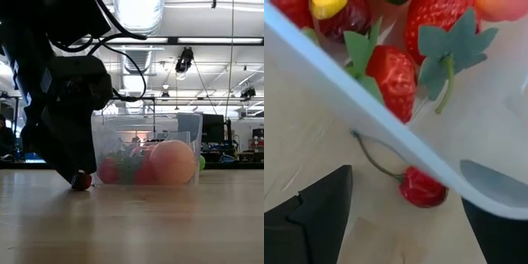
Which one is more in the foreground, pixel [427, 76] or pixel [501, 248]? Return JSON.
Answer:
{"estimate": "pixel [501, 248]"}
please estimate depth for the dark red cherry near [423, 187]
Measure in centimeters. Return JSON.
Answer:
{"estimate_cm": 10.7}
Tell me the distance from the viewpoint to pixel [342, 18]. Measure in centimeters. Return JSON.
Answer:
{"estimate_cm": 8.6}
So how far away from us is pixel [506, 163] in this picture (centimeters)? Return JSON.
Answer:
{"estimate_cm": 14.3}
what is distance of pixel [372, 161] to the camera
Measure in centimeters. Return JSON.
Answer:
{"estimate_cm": 11.4}
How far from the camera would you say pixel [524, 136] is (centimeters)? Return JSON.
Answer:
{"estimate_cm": 14.8}
